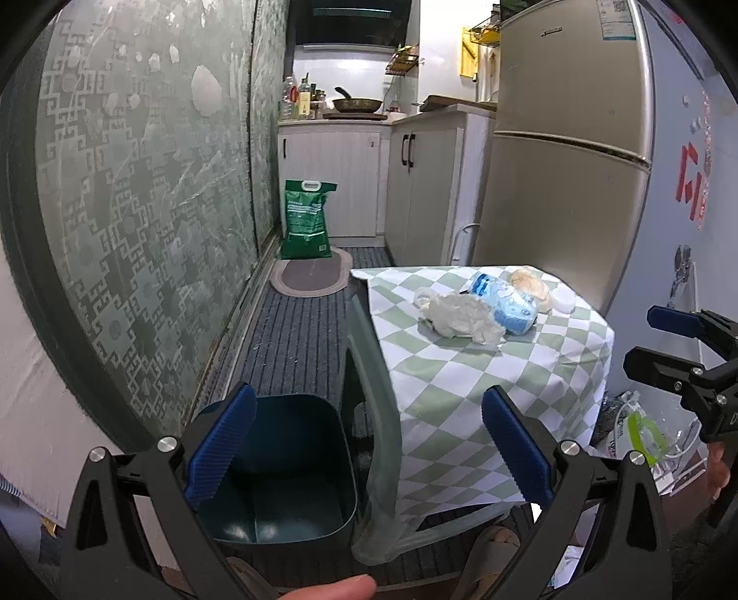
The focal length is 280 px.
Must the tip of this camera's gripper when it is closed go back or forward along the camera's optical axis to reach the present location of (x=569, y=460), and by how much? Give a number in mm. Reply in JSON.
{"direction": "back", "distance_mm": 76}

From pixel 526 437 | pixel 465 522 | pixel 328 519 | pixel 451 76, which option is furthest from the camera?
pixel 451 76

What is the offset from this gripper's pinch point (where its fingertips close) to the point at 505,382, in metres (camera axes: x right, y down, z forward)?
(0.115, 0.029, 0.078)

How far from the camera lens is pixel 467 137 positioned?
21.97 inches

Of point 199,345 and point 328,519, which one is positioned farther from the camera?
point 199,345

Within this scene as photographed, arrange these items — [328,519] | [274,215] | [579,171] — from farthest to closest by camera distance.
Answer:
[274,215] > [328,519] > [579,171]

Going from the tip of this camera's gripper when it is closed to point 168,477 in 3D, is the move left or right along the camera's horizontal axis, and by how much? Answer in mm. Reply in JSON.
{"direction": "left", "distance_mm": 50}

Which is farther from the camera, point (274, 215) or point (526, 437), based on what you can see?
point (274, 215)

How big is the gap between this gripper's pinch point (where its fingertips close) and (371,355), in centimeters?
15.9

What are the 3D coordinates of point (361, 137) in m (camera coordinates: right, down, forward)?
(-0.023, -0.867, 1.283)

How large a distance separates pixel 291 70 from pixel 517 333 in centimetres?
203.3

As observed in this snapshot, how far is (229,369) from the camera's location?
719 millimetres

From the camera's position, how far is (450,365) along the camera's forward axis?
0.718ft

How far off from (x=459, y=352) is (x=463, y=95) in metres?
1.565

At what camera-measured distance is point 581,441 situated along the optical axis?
275 mm

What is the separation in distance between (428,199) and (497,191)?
301 mm

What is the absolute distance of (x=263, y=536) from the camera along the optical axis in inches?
15.41

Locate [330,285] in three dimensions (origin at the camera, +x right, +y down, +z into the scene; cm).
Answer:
(-16.0, -8.6, 124.3)

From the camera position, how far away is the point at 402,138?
3.508 ft

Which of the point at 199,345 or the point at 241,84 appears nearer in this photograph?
the point at 199,345

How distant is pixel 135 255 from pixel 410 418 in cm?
45.7

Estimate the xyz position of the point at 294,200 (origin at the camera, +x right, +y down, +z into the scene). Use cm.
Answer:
(-36.9, -54.3, 136.3)

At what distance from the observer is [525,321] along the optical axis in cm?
24.4

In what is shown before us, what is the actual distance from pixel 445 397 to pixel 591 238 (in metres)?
0.318

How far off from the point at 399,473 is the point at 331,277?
1156 millimetres

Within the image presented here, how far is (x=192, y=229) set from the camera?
539 mm

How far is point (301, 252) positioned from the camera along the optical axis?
1.444 m
